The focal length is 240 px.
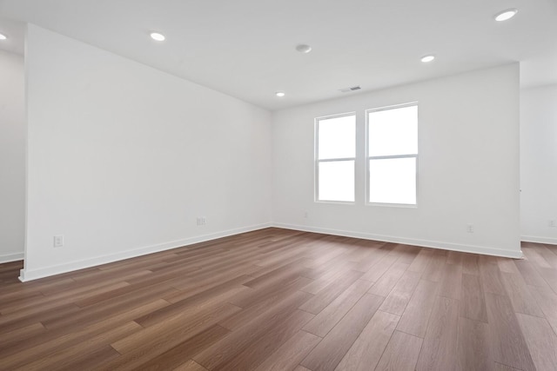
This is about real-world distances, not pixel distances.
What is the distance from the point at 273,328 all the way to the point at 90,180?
2.79 metres

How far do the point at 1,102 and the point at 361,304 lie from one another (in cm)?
479

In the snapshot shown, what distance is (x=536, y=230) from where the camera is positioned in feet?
13.8

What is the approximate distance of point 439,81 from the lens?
3.79m

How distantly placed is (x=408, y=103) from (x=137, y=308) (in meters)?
4.62

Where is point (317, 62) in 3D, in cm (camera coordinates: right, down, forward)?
(54, -170, 335)

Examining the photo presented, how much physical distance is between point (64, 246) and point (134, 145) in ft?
4.74

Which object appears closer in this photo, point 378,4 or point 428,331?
point 428,331

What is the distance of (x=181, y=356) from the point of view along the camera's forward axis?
4.55ft

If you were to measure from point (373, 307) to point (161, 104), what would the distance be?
3.75 metres

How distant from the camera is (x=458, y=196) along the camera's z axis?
3660mm

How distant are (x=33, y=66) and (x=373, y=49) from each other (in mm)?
3795

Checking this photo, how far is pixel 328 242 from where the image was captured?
4.14 m

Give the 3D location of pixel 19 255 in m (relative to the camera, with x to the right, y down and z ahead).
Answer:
(-3.40, 0.91, 3.17)

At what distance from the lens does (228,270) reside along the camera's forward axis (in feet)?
9.18

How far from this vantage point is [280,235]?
4.79 m

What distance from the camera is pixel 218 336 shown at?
1.58 m

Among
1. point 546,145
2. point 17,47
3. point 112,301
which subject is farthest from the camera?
point 546,145

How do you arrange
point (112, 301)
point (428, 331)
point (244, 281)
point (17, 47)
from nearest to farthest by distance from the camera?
point (428, 331), point (112, 301), point (244, 281), point (17, 47)

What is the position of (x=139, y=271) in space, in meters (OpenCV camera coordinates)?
(-1.59, 0.98, 2.76)

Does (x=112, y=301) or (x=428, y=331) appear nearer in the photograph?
(x=428, y=331)

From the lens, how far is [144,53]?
3.13 metres

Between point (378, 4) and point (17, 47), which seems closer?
point (378, 4)
